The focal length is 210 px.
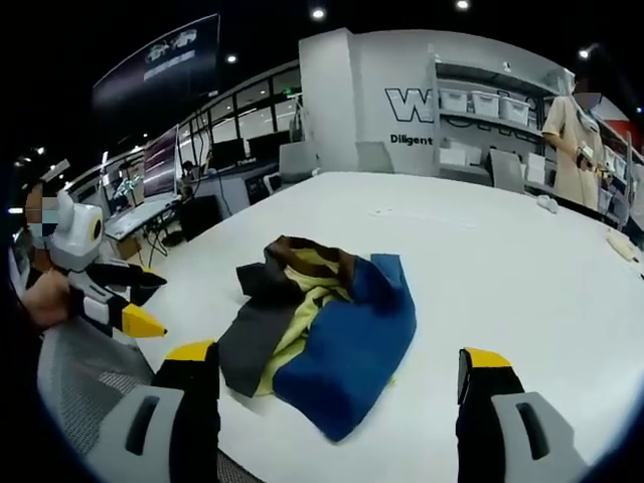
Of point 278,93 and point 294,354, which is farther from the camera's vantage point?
point 278,93

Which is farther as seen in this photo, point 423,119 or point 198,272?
point 423,119

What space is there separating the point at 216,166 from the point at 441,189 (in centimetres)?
274.7

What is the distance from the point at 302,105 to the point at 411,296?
2.766 metres

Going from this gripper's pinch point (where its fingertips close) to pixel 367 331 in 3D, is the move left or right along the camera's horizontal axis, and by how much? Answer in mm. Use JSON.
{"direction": "right", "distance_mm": 25}

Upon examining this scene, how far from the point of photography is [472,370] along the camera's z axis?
0.225 ft

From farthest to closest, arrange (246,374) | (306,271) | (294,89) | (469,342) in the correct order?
(294,89) > (306,271) > (469,342) > (246,374)

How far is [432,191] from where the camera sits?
736mm

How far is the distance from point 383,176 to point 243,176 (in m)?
1.554

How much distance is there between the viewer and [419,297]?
28.0 centimetres

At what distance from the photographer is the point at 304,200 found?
2.392 ft

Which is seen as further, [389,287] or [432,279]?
[432,279]

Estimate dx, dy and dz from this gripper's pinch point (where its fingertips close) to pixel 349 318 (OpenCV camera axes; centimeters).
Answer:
(0.6, 1.7, 9.5)

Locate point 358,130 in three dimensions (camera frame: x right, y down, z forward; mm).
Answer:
(306, -1497, 2297)

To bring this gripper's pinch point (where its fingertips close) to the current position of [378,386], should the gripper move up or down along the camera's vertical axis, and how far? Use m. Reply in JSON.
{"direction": "down", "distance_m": 0.069}

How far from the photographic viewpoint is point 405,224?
49.0cm

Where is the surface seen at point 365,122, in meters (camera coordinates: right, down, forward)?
(0.413, -1.676, 2.358)

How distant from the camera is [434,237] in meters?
0.423

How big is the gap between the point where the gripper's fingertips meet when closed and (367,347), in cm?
8.1

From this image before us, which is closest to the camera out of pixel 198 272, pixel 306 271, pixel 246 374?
pixel 246 374

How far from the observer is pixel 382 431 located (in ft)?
0.442

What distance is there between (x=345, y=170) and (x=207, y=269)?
7.898ft

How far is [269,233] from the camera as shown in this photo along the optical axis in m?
0.509

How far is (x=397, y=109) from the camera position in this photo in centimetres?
212.9

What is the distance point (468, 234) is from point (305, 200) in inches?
20.96

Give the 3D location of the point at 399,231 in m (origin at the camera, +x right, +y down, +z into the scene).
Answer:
(0.148, -0.044, 0.457)

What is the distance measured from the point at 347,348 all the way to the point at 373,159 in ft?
6.867
